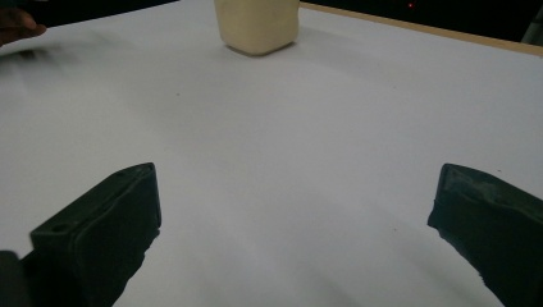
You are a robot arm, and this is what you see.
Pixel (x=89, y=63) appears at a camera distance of 13.6in.
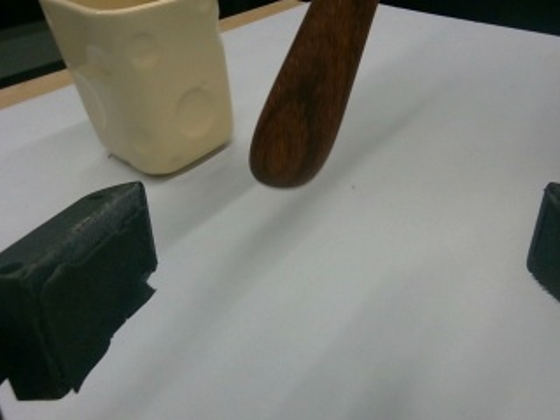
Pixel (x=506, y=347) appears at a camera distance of 6.7in.
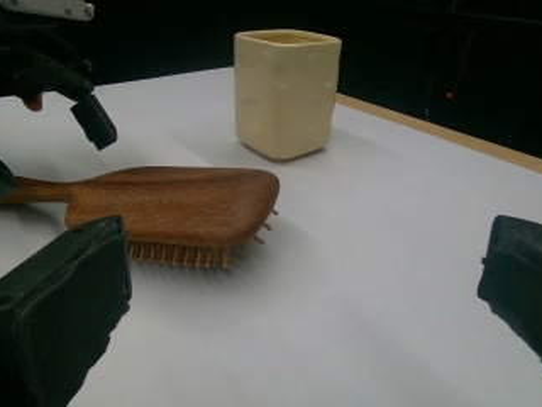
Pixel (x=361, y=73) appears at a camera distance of 64.2in.
